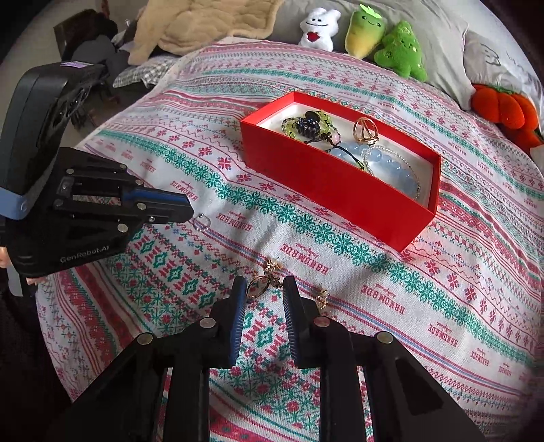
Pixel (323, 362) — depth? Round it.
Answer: 6 cm
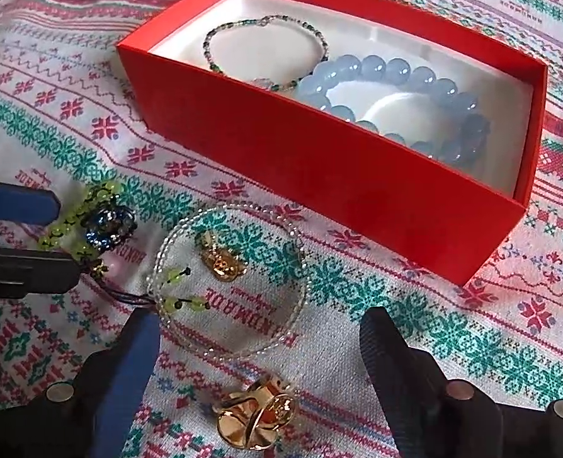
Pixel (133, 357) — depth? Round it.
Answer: 9 cm
